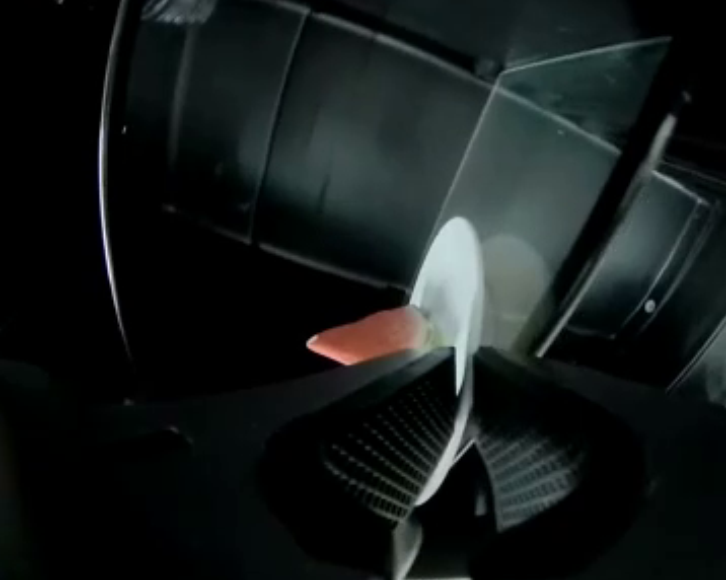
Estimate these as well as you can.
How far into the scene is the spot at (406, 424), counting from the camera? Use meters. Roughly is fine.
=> 0.09 m.
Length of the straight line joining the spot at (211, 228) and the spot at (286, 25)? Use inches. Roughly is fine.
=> Approximately 10 in.
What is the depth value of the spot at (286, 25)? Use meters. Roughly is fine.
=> About 0.24 m.
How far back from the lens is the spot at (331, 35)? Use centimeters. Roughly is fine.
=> Approximately 24 cm.
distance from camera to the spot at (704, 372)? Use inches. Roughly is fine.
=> Looks like 10 in.
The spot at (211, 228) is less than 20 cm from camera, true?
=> No.
